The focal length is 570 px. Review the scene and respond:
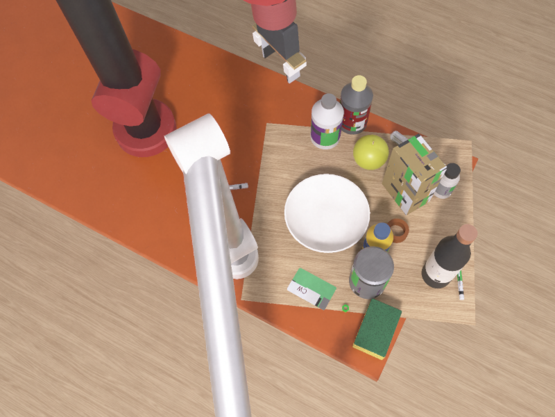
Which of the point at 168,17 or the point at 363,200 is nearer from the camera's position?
the point at 363,200

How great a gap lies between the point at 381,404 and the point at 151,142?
42.60 inches

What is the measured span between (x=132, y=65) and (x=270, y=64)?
1279mm

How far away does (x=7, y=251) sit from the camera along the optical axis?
1.998 metres

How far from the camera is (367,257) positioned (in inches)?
41.66

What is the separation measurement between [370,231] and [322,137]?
0.247 metres

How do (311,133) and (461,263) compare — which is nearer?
(461,263)

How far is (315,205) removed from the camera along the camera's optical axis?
1.219 metres

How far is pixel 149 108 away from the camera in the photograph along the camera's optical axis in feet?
3.913

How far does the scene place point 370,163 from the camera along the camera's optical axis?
120.4cm

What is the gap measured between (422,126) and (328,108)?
1.094m

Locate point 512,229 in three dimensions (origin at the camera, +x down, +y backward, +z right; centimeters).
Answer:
(7.3, -198.1, 81.1)

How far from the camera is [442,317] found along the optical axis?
3.674 ft

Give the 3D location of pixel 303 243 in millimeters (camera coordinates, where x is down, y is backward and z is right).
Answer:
(70, -1150, 52)

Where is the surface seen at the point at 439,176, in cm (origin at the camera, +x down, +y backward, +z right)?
(-6.1, -109.9, 31.1)

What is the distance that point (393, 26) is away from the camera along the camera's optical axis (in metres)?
2.347

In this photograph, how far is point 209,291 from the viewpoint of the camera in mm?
797

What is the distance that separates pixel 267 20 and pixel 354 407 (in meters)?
1.310

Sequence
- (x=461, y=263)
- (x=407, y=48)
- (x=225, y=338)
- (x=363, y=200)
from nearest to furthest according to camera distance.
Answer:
(x=225, y=338)
(x=461, y=263)
(x=363, y=200)
(x=407, y=48)

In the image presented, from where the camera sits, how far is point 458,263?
101.0cm

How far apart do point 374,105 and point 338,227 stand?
111.9cm

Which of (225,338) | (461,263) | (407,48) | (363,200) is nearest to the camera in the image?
(225,338)
